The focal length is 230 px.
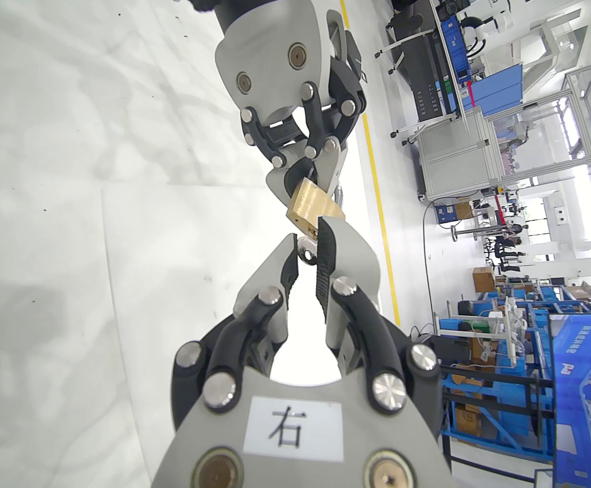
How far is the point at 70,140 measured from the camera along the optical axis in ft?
0.530

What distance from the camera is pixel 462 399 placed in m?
1.954

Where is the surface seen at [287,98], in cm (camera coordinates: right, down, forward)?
(-0.5, -8.6, 12.8)

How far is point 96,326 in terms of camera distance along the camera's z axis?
0.166 metres

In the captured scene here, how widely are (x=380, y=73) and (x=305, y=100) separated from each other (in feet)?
10.898

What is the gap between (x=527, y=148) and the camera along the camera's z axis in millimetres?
2274

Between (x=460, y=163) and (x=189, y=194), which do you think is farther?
(x=460, y=163)

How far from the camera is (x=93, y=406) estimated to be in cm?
15.9

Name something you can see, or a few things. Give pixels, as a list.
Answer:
- brass lock [314, 205]
- key [304, 246]

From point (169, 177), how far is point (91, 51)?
126 mm

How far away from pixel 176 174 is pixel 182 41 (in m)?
0.156

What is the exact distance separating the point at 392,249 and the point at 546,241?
5.483 metres

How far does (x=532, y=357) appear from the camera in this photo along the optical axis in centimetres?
292.3

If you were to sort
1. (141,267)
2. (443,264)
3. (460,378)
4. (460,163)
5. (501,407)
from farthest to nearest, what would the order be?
(443,264) → (460,163) → (460,378) → (501,407) → (141,267)

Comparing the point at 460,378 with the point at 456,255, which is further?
the point at 456,255

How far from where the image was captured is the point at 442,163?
105.50 inches

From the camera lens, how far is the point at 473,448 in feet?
7.095

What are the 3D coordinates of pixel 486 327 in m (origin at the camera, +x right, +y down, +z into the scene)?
(2.352, 1.026, 2.725)
